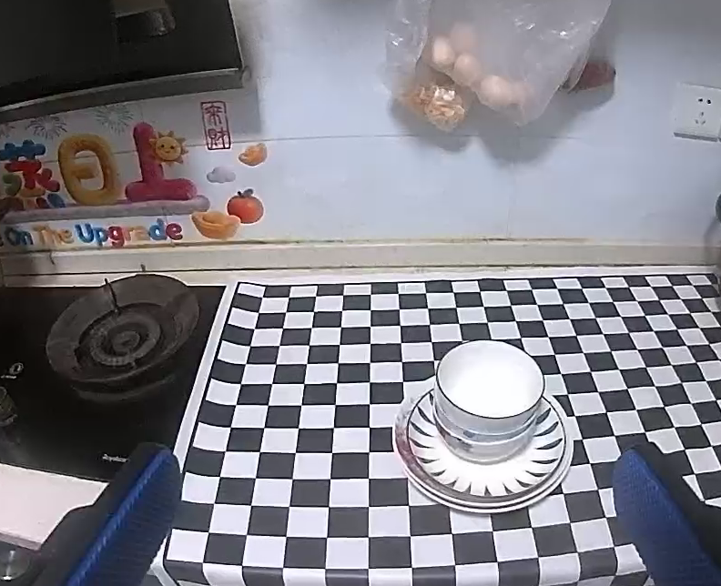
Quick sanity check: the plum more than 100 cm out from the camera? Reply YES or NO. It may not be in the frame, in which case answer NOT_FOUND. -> NOT_FOUND
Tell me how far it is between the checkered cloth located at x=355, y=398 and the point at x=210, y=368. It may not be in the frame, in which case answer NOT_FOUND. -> 20.9 cm
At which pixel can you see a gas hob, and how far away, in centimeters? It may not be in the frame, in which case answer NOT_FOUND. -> x=118, y=343, 77.6 cm
